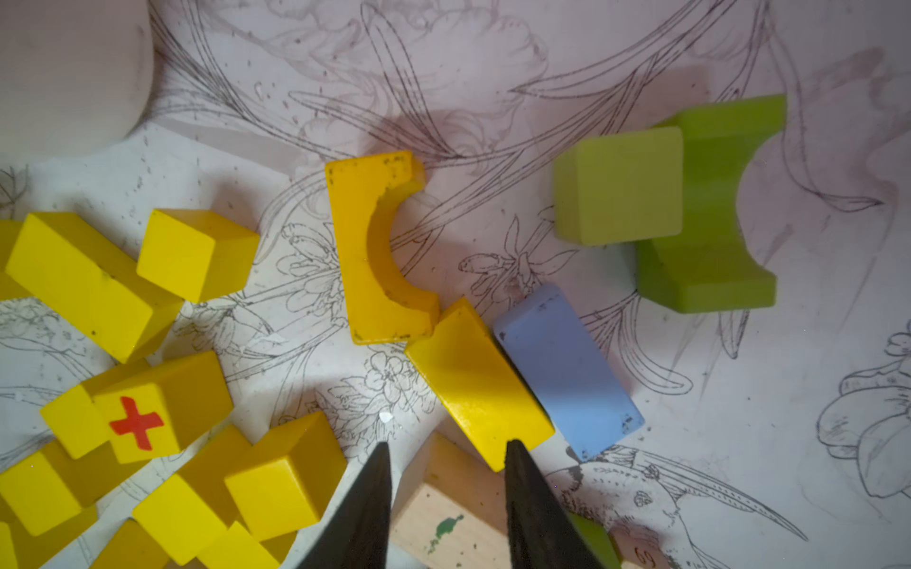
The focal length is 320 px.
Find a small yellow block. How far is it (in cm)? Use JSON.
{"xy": [460, 362], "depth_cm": 12.3}
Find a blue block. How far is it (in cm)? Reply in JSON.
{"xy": [548, 344], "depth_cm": 12.0}
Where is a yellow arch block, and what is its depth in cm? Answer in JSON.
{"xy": [394, 313], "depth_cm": 10.7}
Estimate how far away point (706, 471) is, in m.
0.139
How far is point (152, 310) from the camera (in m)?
0.130
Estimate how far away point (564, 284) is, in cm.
13.1
